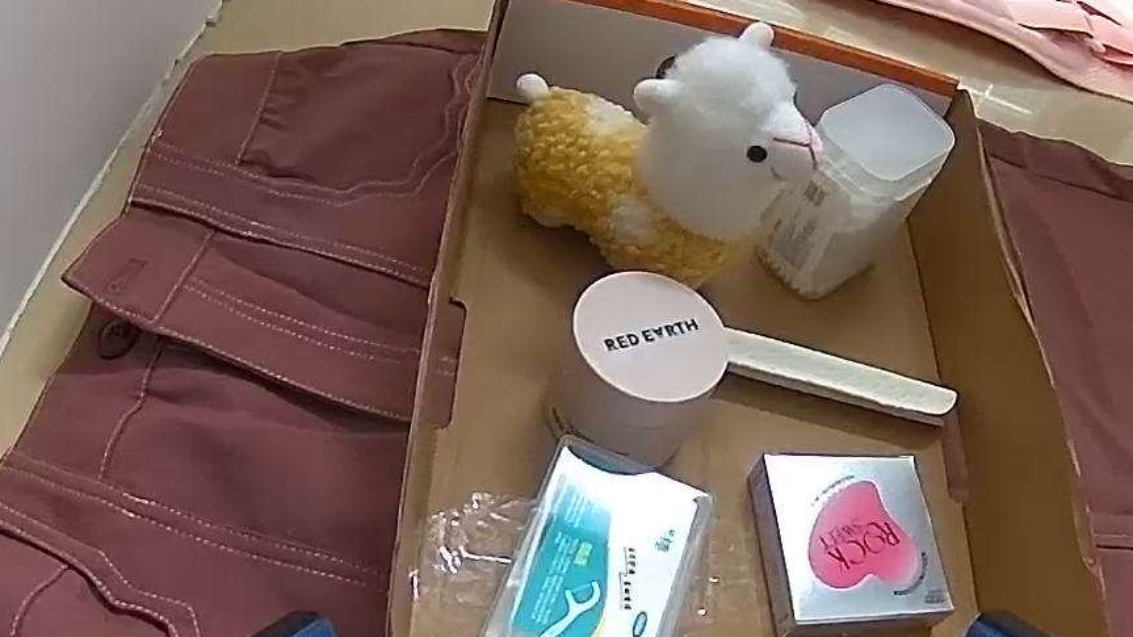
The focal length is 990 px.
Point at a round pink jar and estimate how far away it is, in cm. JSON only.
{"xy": [641, 364], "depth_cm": 32.4}
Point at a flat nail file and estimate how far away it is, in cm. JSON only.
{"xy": [844, 380], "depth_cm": 39.5}
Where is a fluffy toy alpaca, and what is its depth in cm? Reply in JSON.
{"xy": [661, 154], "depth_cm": 34.3}
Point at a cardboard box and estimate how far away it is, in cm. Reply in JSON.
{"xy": [1035, 403], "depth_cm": 35.6}
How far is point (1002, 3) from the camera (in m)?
0.653
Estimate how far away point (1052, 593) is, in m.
0.326
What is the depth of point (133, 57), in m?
0.378
